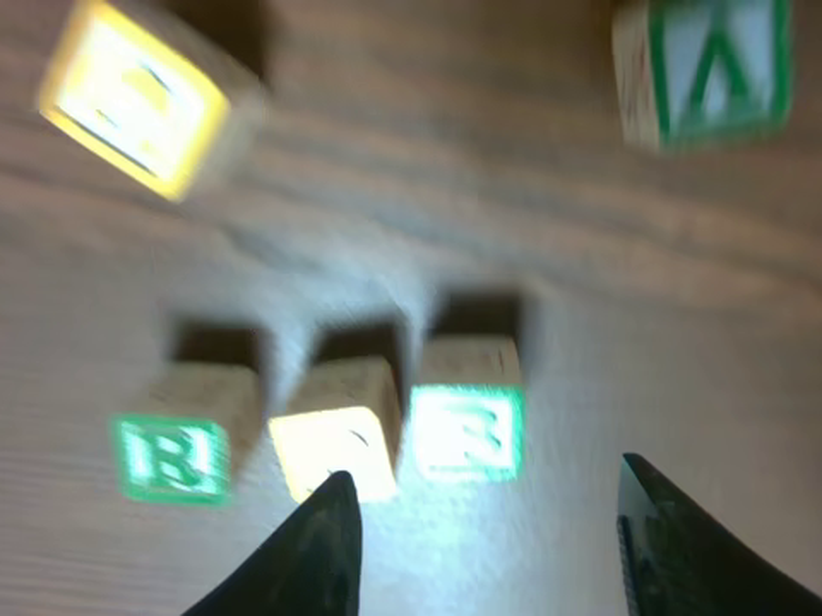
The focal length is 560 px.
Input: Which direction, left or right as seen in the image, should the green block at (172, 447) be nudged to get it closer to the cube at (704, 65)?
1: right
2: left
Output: 1
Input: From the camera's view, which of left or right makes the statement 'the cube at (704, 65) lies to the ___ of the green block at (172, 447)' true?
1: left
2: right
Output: 2
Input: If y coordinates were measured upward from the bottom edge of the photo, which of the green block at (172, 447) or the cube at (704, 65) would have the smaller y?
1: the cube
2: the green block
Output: 2
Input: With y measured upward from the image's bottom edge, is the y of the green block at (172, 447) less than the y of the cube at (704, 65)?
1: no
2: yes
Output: 2
